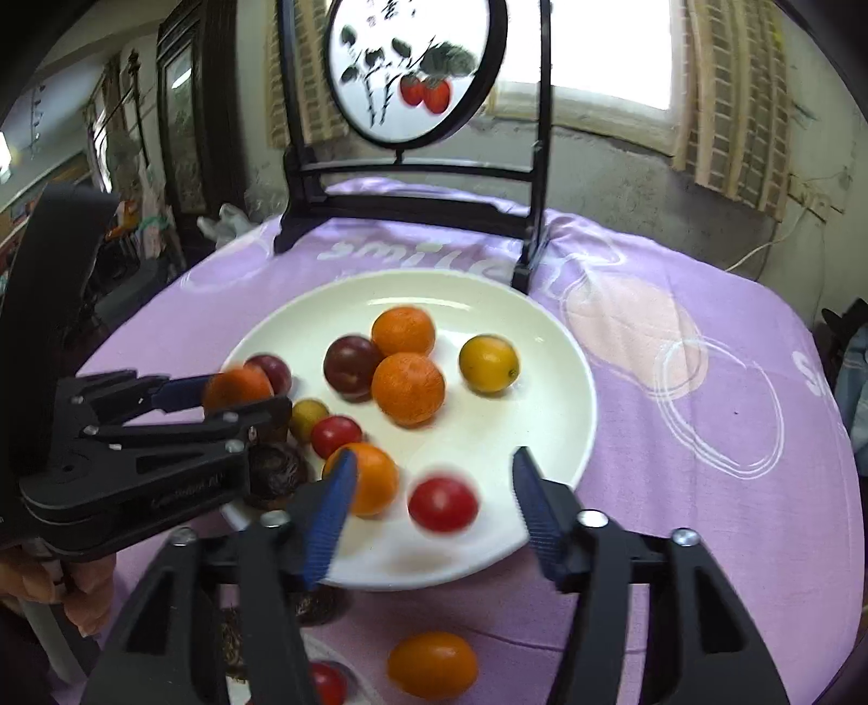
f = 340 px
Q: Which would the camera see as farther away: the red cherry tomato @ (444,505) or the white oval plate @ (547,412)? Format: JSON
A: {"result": "white oval plate"}
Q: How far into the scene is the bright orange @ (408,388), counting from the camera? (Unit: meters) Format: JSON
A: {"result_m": 0.189}
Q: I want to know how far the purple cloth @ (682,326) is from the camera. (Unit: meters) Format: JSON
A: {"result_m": 0.258}
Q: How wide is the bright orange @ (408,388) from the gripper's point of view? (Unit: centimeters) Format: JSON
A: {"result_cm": 4.4}
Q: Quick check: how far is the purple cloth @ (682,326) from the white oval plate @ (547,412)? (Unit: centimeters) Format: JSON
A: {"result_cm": 19.1}
